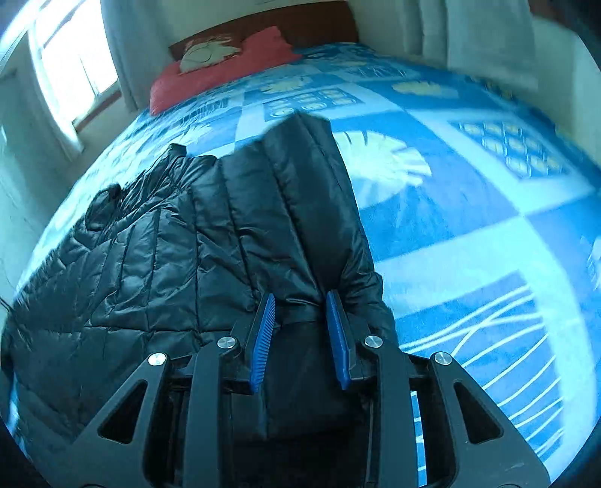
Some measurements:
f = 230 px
Question: Is the black quilted jacket at (232, 232) set back farther from the camera than the red pillow at (221, 72)? Write 1 for yes and 0 for no.
Answer: 0

Question: If I'm looking through this camera, how far away is the bed at (469, 210)?
Answer: 14.8 centimeters

Question: How far apart are the bed at (469, 210) and the black quilted jacket at (232, 232) in real space, point to point?
Answer: 17.9 centimeters

Question: Need depth of the point at (432, 181) from the camera.
Answer: 17.6 centimeters

Question: How far do you reckon the point at (473, 169) is from the point at (336, 65)?
Answer: 69.7 centimeters

Question: What is the range offset of the point at (473, 169) behind the point at (397, 317)?
Answer: 5.8 centimeters

Question: Tell me if the point at (220, 321) is nearer to the camera than 4.9 centimeters. Write 1 for yes and 0 for no.
Answer: 0

